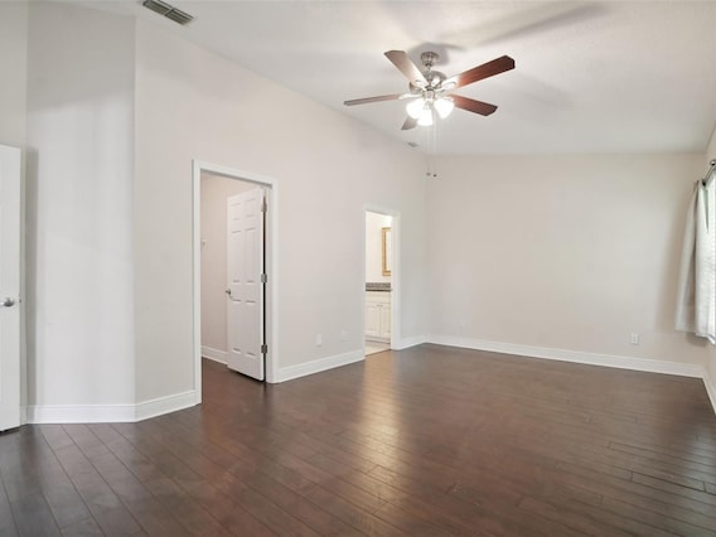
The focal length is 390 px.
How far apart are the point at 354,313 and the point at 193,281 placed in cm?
224

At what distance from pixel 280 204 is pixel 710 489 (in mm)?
3916

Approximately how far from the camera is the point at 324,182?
468 cm

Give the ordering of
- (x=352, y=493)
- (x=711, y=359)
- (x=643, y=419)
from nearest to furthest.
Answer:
(x=352, y=493) < (x=643, y=419) < (x=711, y=359)

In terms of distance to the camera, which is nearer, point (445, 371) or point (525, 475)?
point (525, 475)

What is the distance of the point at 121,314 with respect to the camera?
3.07 m

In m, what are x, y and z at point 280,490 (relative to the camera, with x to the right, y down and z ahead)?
(-0.42, 1.20, 2.10)

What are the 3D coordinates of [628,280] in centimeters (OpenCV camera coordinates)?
(341, 15, 500)

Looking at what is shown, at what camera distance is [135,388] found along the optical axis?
306cm

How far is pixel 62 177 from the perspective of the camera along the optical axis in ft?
9.86

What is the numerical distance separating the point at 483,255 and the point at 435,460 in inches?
161

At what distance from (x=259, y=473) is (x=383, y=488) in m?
0.73

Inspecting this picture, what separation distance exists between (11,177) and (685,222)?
666 centimetres

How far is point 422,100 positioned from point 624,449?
2.98 meters

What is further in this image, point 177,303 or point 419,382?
point 419,382

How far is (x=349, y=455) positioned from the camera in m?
2.52

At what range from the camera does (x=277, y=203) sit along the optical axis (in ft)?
13.6

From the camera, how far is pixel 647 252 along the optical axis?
16.1 ft

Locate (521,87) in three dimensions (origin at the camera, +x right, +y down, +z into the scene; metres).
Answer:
(1.45, -1.61, 3.51)

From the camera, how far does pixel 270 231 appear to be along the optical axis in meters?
4.11

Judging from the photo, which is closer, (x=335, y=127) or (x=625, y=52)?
(x=625, y=52)

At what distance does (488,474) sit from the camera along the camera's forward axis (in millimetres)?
2324

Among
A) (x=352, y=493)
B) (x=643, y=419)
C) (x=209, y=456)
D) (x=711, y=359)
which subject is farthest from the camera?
(x=711, y=359)
